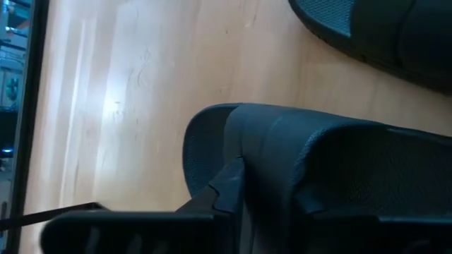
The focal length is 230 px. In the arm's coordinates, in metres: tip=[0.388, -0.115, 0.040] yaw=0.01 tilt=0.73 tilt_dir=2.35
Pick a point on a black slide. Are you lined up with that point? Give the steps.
Black slide: pixel (391, 32)
Spot straight below the gripper: (280, 167)
Error right in the picture ≈ 0.062 m
Error up in the picture ≈ 0.054 m
Picture right, in the arm's axes = (cos(yaw), sin(yaw)) = (cos(0.01), sin(0.01)) = (1.000, 0.010)
Picture up, in the arm's axes = (-sin(yaw), cos(yaw)) = (-0.010, 1.000)
Move = error right × picture right + error up × picture up = 0.062 × (1.000, 0.010) + 0.054 × (-0.010, 1.000) = (0.061, 0.055) m
Goal = tip + move = (0.388, -0.115) + (0.061, 0.055) = (0.449, -0.060) m
Length of the move = √(0.061² + 0.055²) = 0.082 m
Lined up (within 0.02 m)? 0.082 ≥ 0.02, so no
